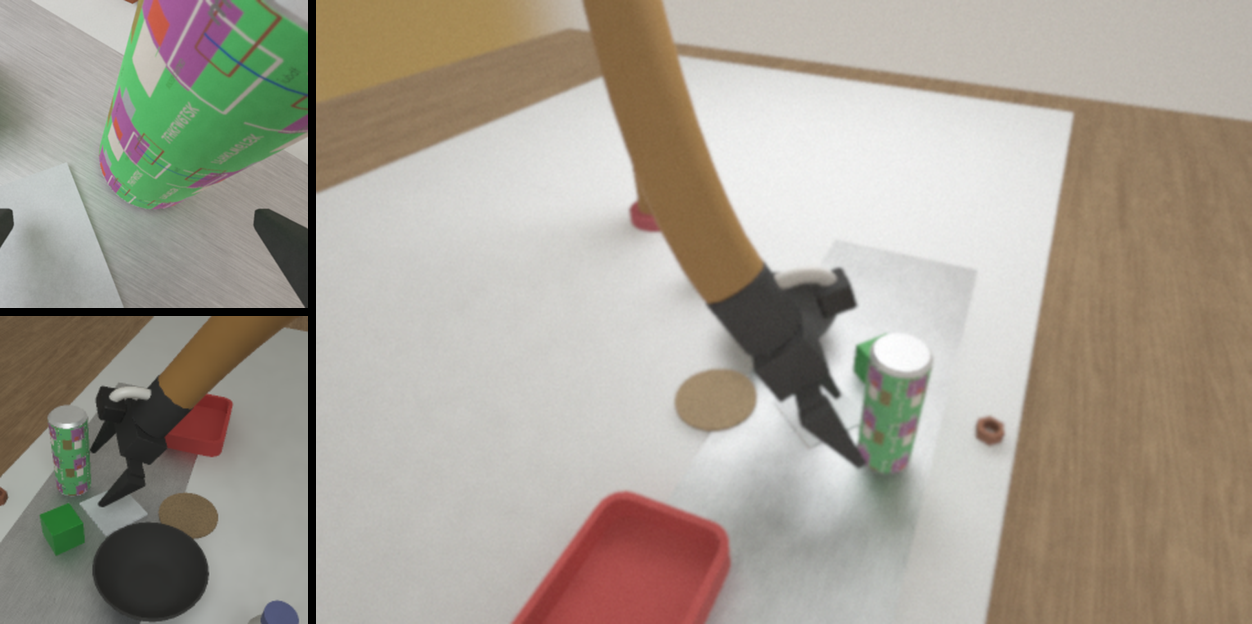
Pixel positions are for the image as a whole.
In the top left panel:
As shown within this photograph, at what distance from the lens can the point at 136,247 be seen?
154 millimetres

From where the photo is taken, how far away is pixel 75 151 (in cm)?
16.0

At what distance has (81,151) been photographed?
0.16 metres

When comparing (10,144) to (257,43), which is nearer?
(257,43)

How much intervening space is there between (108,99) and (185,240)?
0.272 feet

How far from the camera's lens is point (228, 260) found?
163 mm

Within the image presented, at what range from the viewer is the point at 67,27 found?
0.593ft

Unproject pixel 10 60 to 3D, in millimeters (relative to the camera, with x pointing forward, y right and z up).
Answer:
(166, -75, 49)

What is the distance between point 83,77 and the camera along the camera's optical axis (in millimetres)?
174

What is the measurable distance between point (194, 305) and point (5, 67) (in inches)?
5.90

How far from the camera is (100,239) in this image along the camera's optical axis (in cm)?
15.1

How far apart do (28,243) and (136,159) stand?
7.1 centimetres

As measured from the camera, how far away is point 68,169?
15.3 cm

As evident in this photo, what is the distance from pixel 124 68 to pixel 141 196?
6.5cm

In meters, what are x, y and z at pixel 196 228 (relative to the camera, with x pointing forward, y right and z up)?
(0.164, 0.021, -0.037)
